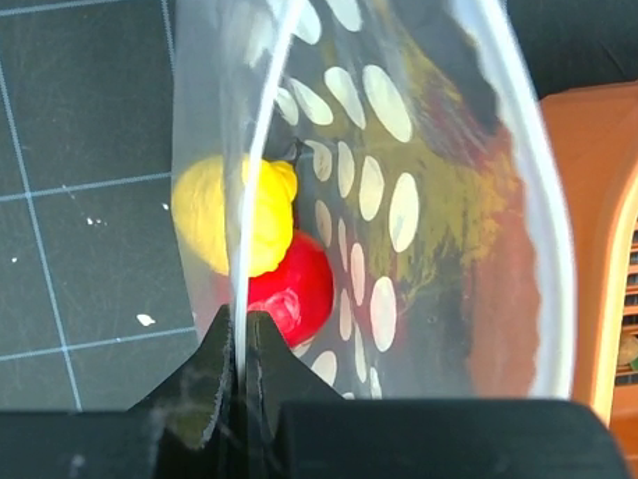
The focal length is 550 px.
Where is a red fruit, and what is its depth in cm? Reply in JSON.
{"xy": [294, 291], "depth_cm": 18.6}
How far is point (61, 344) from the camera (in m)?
0.376
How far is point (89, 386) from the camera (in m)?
0.386
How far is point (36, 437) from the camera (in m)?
0.033
